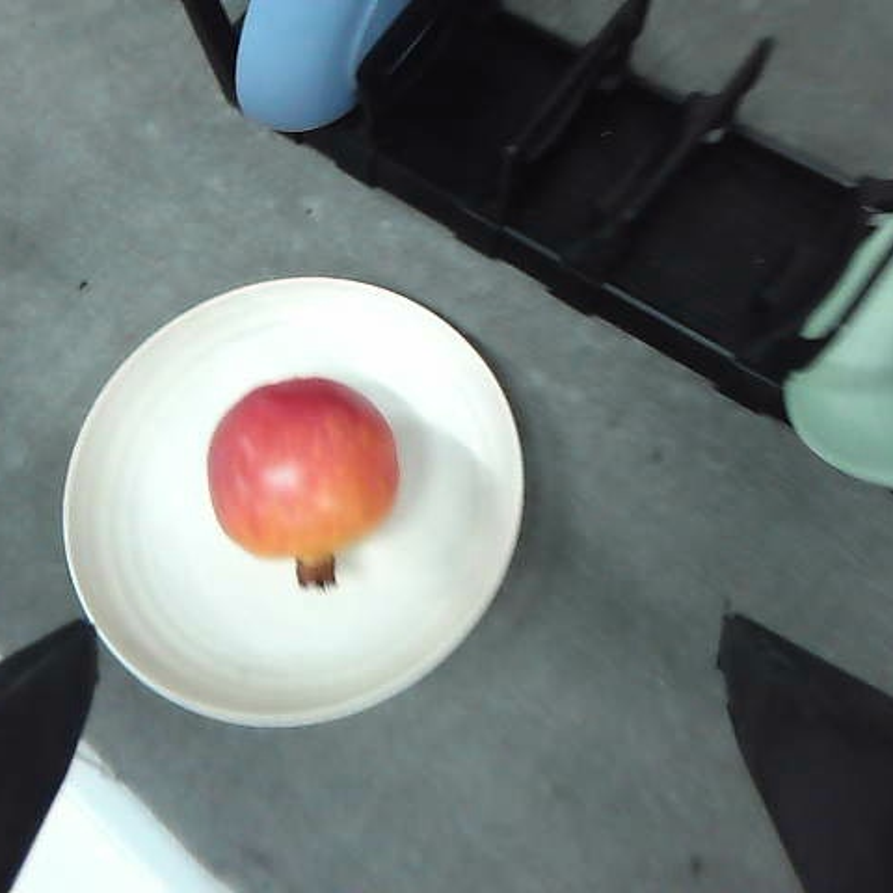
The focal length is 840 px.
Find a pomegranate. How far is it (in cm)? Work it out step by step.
Location: (304, 473)
Edges: (242, 546), (360, 395)
Size in pixels = √((360 − 242)² + (546 − 395)²) = 192 px
Actual size ≈ 7.7 cm
Depth = focal length × actual size / size in pixels = 840 × 7.7 / 192 = 33.7 cm
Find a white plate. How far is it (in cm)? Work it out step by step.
Location: (216, 627)
Edges: (64, 502), (521, 502)
Size in pixels = 521 − 64 = 457 px
Actual size ≈ 20.2 cm
Depth = focal length × actual size / size in pixels = 840 × 20.2 / 457 = 37.1 cm
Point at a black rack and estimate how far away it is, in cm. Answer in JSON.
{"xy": [618, 233], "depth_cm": 35.0}
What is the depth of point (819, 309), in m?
0.360
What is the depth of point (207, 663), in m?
0.361
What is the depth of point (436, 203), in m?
0.416
